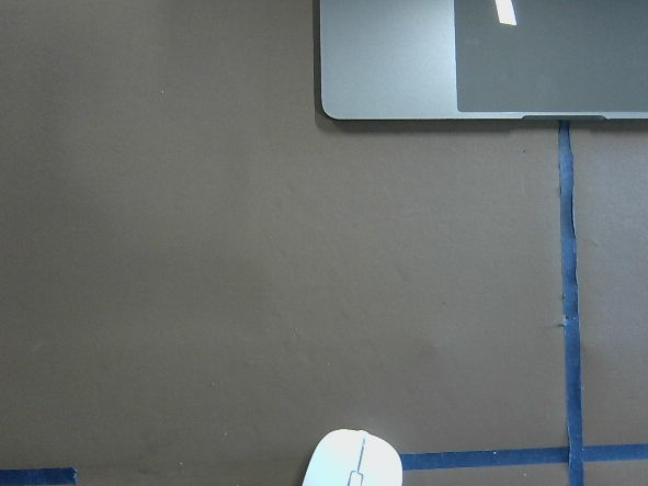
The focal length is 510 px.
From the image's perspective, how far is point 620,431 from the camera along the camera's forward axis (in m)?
0.317

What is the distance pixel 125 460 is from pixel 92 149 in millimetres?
189

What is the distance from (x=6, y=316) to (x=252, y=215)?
15.9cm

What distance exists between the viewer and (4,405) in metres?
0.306

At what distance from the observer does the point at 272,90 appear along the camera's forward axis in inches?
12.66

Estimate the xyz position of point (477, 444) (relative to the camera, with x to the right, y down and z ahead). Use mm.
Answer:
(95, 125, 314)

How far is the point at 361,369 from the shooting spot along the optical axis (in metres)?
0.314

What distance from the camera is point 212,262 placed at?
315mm

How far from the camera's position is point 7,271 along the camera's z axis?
1.017 ft

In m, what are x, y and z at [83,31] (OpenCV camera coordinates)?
(-0.149, -0.132, 0.319)

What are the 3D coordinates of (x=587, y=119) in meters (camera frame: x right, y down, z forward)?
(0.170, -0.080, 0.326)

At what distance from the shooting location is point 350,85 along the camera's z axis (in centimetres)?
32.0

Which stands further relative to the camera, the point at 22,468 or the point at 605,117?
the point at 605,117

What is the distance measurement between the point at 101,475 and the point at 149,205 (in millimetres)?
164

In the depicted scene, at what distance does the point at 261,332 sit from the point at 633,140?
269mm

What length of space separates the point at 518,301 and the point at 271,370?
0.525ft

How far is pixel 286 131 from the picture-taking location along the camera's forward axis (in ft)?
1.051

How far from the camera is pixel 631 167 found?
0.327 metres

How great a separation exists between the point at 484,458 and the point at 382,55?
259 mm
